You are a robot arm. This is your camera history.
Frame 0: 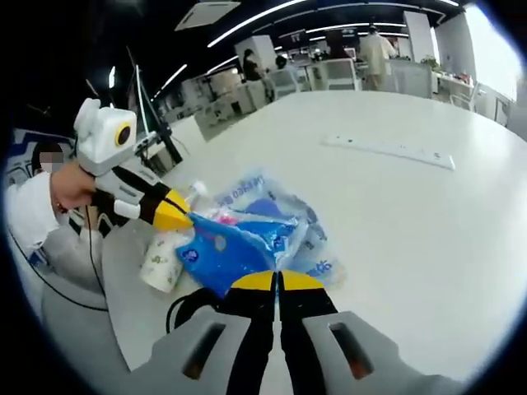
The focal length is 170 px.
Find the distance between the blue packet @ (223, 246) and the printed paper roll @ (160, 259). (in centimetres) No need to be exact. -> 9
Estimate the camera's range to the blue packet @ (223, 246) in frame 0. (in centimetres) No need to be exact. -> 17
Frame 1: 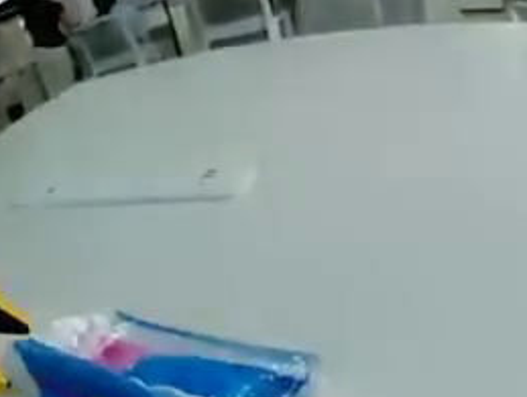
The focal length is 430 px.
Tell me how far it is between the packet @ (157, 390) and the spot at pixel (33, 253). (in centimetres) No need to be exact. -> 24
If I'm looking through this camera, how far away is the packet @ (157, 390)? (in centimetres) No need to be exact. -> 15
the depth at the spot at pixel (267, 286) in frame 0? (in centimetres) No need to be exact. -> 8
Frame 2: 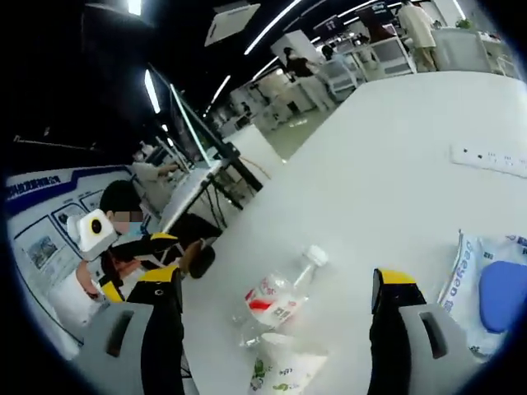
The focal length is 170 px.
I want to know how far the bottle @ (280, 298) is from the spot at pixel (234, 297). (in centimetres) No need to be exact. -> 14
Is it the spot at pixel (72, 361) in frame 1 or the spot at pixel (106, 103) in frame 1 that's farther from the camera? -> spot at pixel (106, 103) in frame 1
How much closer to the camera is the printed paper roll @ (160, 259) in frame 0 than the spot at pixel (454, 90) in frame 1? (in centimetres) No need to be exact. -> 25
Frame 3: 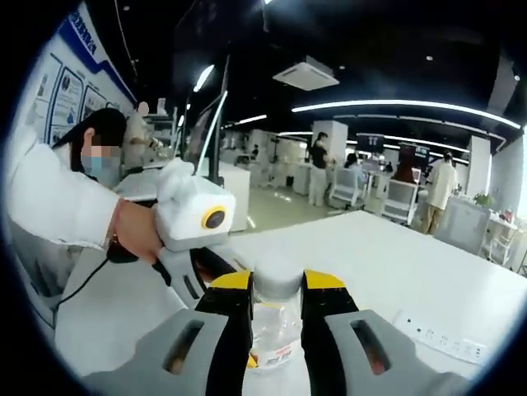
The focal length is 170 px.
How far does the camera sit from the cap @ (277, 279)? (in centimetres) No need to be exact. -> 10
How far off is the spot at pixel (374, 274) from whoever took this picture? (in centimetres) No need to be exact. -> 34
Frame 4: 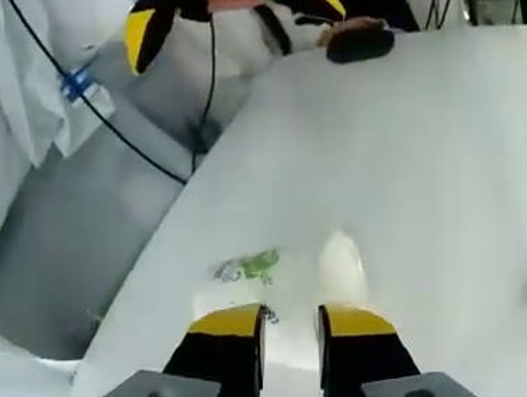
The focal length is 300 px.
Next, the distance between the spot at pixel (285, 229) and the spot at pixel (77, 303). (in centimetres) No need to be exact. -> 26
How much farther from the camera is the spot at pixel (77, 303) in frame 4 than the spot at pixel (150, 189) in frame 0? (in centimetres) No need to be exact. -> 11
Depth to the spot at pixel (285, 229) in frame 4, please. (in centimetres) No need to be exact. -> 23
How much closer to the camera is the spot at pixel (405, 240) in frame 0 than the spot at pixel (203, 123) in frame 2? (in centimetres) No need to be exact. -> 36
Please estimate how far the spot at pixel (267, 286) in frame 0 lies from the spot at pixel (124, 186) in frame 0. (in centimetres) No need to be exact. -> 18
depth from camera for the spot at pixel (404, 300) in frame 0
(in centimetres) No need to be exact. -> 11
